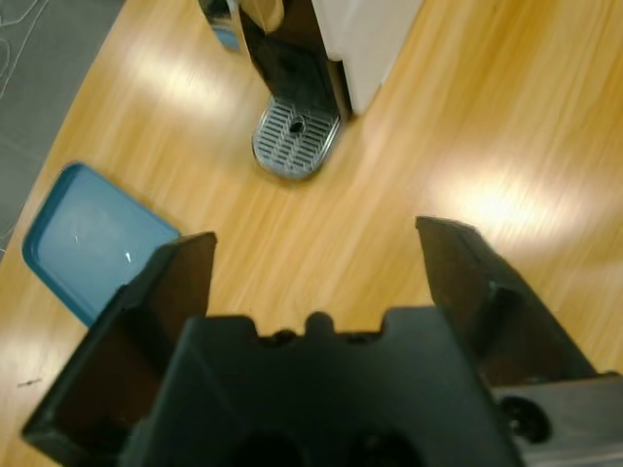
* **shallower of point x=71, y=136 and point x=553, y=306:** point x=553, y=306
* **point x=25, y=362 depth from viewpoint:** 15.5 inches
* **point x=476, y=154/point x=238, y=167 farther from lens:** point x=238, y=167
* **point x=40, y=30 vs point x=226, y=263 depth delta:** 50.6 inches
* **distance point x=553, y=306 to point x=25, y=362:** 25.5 inches
